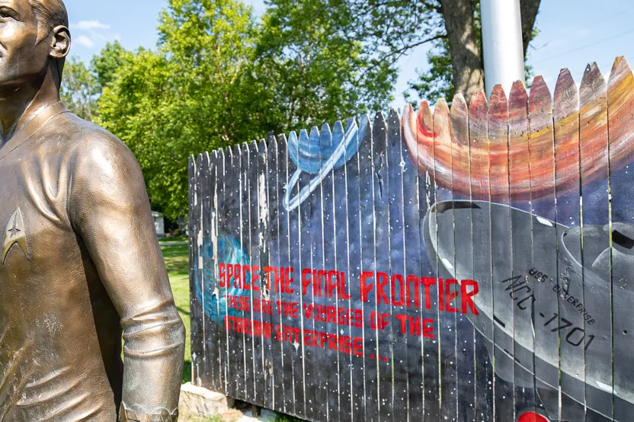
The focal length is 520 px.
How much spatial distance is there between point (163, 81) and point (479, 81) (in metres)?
15.6

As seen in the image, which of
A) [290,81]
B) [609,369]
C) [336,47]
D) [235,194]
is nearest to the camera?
[609,369]

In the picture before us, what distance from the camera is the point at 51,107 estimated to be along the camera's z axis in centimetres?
166

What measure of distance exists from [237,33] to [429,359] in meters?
17.5

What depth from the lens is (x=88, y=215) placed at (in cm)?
135

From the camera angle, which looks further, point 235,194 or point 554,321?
point 235,194

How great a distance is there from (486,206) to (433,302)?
740 mm

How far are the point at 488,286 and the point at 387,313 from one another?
769mm

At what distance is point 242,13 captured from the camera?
20.0 m

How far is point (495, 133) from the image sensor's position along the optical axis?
11.5 feet

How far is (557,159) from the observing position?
3285mm

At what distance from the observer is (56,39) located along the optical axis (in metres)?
1.67

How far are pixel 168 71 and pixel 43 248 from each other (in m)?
20.6

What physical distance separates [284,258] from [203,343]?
1459 millimetres

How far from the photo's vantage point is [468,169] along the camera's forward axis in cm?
359

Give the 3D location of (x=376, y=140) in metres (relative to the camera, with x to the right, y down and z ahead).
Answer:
(0.43, -0.52, 4.03)

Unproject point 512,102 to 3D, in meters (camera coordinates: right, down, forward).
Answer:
(1.17, -0.66, 3.43)

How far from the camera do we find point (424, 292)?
12.4ft

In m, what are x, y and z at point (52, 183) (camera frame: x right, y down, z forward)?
(-0.75, -0.08, 1.40)

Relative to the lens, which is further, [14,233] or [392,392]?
[392,392]

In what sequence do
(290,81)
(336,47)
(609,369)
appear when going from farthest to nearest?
1. (290,81)
2. (336,47)
3. (609,369)

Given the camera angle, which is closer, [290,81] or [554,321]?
[554,321]

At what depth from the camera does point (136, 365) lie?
129 cm
